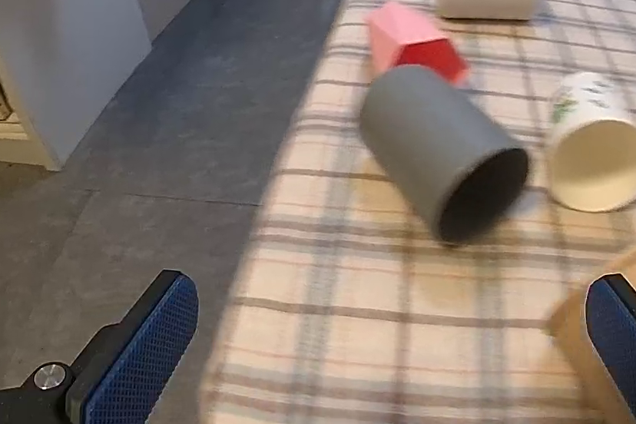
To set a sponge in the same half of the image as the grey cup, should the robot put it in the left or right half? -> right
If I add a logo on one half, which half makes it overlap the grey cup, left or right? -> right
